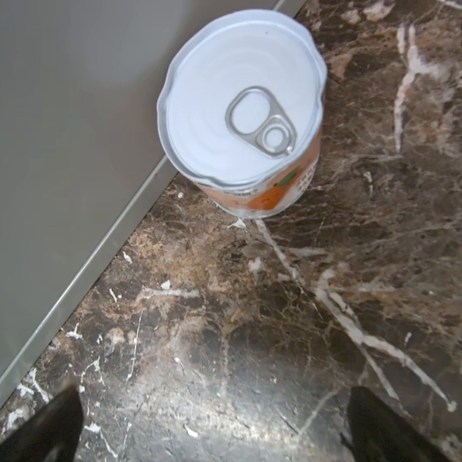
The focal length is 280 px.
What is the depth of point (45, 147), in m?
0.123
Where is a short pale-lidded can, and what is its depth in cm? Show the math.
Pixel: (240, 105)
Edge pixels: (157, 104), (321, 119)
Size in pixels = sqrt((321 - 157)**2 + (119 - 104)**2) = 165 px
Real size ~ 7.4 cm
Distance = focal length * real size / size in pixels = 280 * 7.4 / 165 = 12.6 cm
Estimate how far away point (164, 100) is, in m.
0.131
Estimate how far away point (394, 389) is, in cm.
14.3
